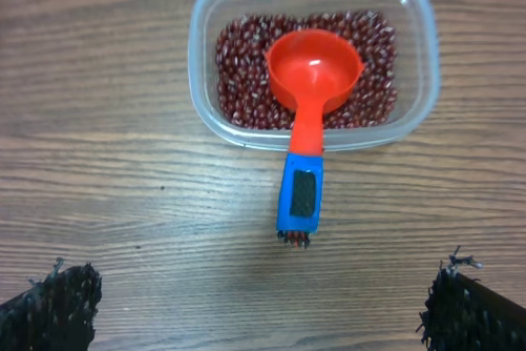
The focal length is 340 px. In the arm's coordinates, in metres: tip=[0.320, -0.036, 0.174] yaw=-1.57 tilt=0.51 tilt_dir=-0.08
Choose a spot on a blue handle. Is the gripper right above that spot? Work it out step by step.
Blue handle: at (299, 200)
Going straight down, the gripper lands at: (258, 220)
Error right in the image ≈ 0.021 m
Error up in the image ≈ 0.020 m
Image right, in the arm's axes = (cos(yaw), sin(yaw)) = (cos(-1.57), sin(-1.57)) = (0.001, -1.000)
Image up, in the arm's axes = (-sin(yaw), cos(yaw)) = (1.000, 0.001)
Move = error right × image right + error up × image up = 0.021 × (0.001, -1.000) + 0.020 × (1.000, 0.001) = (0.020, -0.021) m
Goal = tip + move = (0.320, -0.036) + (0.020, -0.021) = (0.340, -0.057) m
Length of the move = √(0.020² + (-0.021)²) = 0.029 m
Lined up (within 0.02 m)? 0.029 ≥ 0.02, so no
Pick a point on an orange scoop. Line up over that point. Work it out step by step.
Orange scoop: at (316, 67)
Going straight down, the gripper lands at: (258, 220)
Error right in the image ≈ 0.043 m
Error up in the image ≈ 0.118 m
Image right, in the arm's axes = (cos(yaw), sin(yaw)) = (cos(-1.57), sin(-1.57)) = (0.001, -1.000)
Image up, in the arm's axes = (-sin(yaw), cos(yaw)) = (1.000, 0.001)
Move = error right × image right + error up × image up = 0.043 × (0.001, -1.000) + 0.118 × (1.000, 0.001) = (0.118, -0.043) m
Goal = tip + move = (0.320, -0.036) + (0.118, -0.043) = (0.438, -0.079) m
Length of the move = √(0.118² + (-0.043)²) = 0.126 m
Lined up before the move (within 0.02 m)? 0.126 ≥ 0.02, so no
